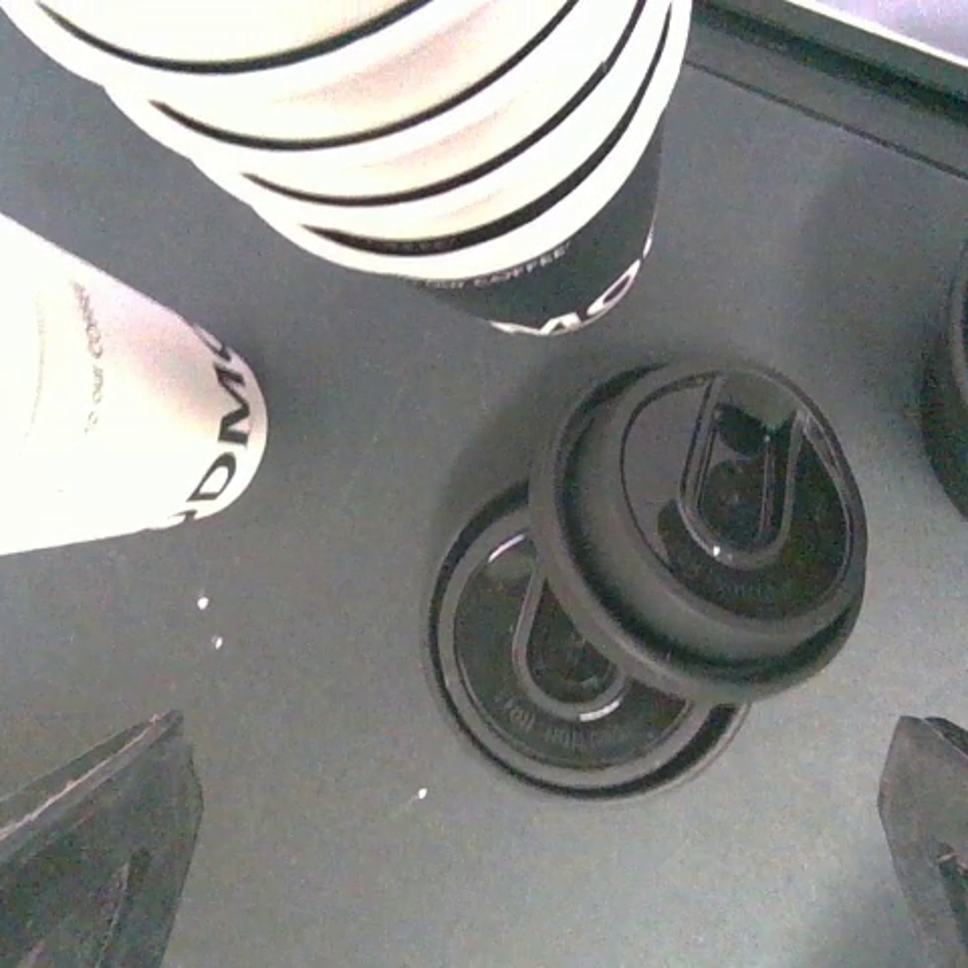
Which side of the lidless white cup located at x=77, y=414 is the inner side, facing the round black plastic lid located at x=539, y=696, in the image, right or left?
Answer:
right
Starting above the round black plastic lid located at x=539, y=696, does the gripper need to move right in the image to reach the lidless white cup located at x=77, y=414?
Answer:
no
